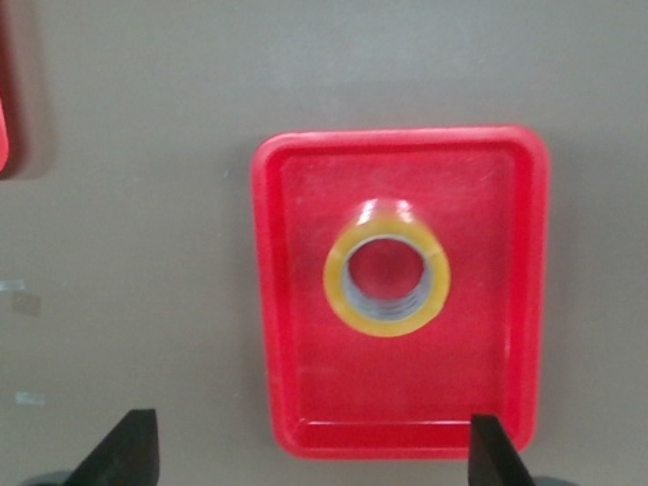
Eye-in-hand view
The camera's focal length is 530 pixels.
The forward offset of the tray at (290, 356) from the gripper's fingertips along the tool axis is 369 millimeters.
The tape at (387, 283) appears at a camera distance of 528 millimeters.
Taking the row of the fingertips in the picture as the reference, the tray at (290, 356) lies above it.
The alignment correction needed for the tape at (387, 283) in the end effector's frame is 48 millimeters to the right and 33 millimeters down.
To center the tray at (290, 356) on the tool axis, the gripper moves 50 millimeters to the left and 110 millimeters down.
